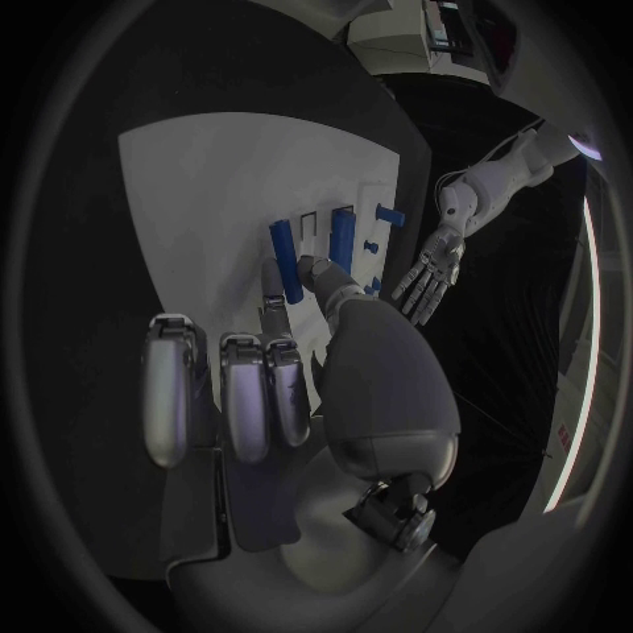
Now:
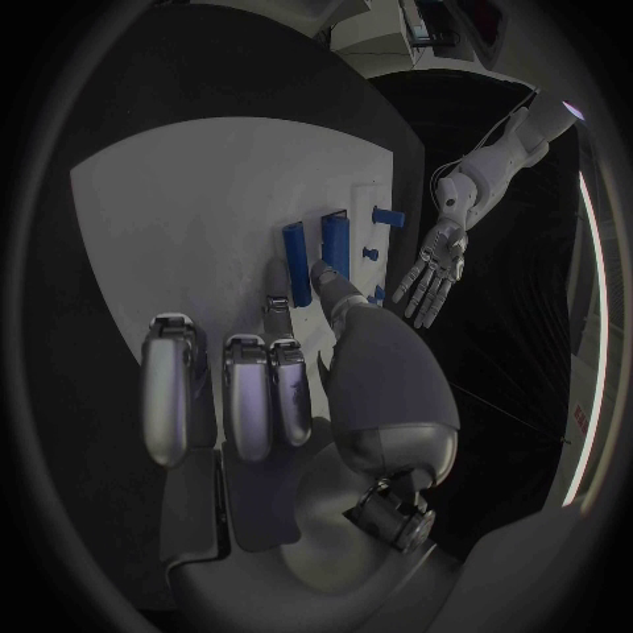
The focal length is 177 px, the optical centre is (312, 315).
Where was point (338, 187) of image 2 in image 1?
[347, 184]
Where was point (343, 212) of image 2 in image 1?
[350, 208]
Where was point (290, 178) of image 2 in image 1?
[307, 173]
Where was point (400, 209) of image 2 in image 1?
[402, 209]
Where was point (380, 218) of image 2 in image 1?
[382, 215]
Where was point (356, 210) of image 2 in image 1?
[362, 206]
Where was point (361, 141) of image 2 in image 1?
[371, 144]
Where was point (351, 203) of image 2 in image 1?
[357, 200]
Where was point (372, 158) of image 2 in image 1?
[379, 160]
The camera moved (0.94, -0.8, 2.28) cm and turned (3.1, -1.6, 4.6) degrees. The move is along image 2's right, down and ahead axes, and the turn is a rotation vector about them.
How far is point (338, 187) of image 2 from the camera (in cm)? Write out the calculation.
In image 1: (347, 184)
Lens distortion: too large to triangulate
Depth by eye ~ 17.5 cm
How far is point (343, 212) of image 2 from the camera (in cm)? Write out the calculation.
In image 1: (350, 208)
Lens distortion: too large to triangulate
Depth by eye ~ 16.5 cm
